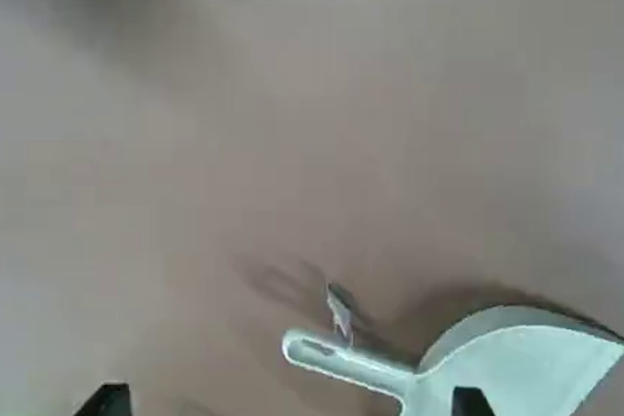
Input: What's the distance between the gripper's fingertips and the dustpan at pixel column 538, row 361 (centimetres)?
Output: about 42 centimetres
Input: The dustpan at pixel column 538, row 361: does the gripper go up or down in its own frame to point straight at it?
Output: down
